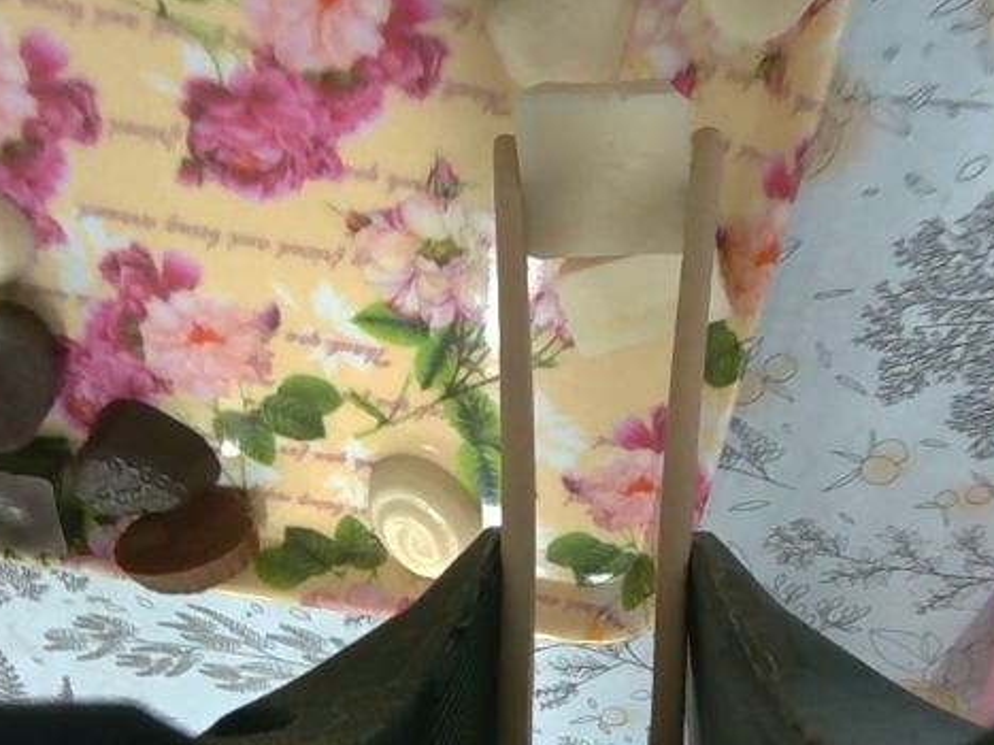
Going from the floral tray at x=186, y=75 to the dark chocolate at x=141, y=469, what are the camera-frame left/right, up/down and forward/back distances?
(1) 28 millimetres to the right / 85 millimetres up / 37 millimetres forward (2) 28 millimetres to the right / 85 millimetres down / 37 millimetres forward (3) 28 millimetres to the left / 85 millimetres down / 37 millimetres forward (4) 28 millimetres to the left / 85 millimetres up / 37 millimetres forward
(3) 28 millimetres to the left / 85 millimetres down / 37 millimetres forward
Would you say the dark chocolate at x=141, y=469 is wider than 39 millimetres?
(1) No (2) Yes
(1) No
